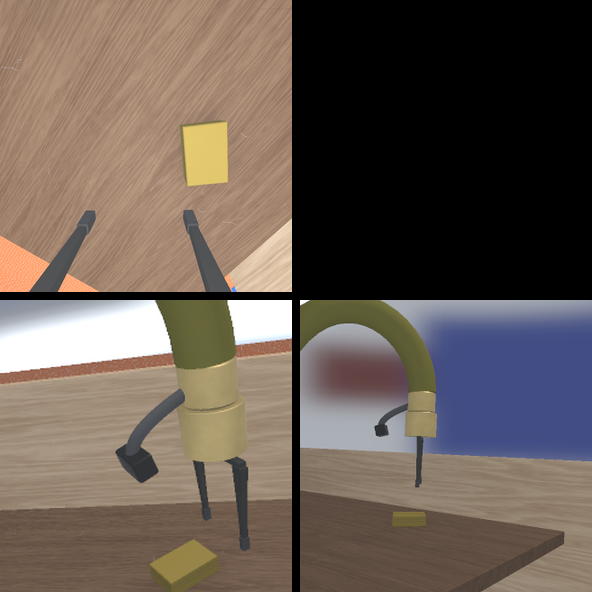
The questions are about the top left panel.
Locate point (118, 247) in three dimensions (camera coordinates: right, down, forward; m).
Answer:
(-0.043, 0.167, 0.255)

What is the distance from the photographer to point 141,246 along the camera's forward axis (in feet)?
0.83

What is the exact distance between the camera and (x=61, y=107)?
0.21 m

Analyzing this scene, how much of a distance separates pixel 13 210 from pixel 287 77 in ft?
1.41

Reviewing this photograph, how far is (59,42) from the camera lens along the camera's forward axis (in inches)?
7.48

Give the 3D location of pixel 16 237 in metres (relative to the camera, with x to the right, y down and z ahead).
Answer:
(-0.213, 0.150, 0.264)

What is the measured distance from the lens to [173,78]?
0.19 meters

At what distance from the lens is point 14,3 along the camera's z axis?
184 millimetres

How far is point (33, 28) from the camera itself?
0.19m

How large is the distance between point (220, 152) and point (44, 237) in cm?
30.3

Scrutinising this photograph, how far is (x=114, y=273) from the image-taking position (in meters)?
0.27

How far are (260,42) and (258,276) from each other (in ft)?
2.23

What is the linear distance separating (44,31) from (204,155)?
24.2cm

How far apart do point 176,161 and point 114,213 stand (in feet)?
0.41

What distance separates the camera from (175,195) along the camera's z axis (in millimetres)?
226

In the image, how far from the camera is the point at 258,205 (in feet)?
0.72

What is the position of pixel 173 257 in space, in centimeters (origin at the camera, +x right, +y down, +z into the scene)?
(4.7, 18.4, 25.3)
